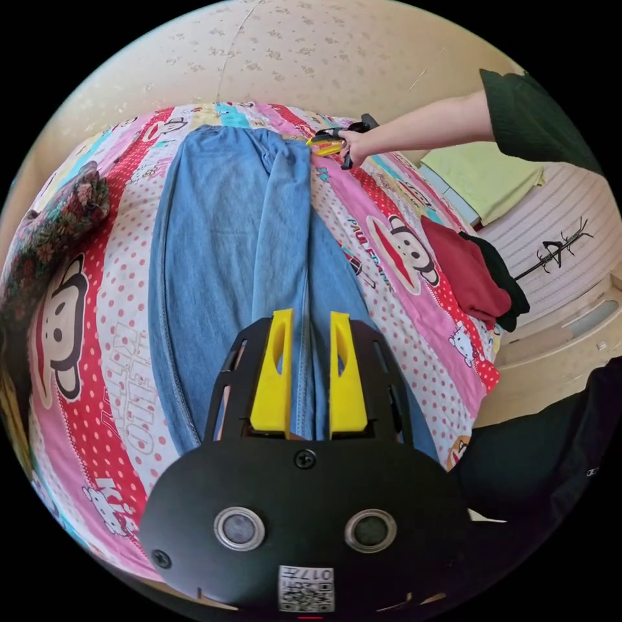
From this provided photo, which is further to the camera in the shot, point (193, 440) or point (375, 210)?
point (375, 210)

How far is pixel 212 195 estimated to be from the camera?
0.199 metres

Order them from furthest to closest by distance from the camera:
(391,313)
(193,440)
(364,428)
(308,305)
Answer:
1. (391,313)
2. (308,305)
3. (193,440)
4. (364,428)

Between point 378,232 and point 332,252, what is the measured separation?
171 mm

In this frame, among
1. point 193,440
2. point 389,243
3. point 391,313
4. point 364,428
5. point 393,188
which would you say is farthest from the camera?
point 393,188

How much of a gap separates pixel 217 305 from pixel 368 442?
163 mm

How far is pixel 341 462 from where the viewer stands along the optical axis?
44 millimetres

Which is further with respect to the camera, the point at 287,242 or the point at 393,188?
the point at 393,188

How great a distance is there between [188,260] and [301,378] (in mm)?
165

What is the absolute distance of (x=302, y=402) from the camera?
15.3cm

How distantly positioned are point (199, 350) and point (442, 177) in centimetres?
211.9

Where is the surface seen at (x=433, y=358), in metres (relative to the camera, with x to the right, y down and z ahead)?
(0.184, 0.064, 0.241)

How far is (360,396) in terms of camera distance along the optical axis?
0.234 feet

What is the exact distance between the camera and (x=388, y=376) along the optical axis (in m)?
0.079

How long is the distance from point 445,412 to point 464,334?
17.2cm

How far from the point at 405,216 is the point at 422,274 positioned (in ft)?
0.636

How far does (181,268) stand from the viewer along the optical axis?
15.5 cm

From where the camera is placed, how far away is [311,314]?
0.623 ft

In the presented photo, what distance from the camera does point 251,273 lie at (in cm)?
18.6

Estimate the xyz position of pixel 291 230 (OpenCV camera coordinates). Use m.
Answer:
(-0.028, -0.110, 0.217)

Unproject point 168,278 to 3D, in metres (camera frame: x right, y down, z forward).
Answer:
(-0.146, -0.038, 0.146)

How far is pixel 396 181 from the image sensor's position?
20.42 inches

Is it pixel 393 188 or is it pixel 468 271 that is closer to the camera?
pixel 468 271
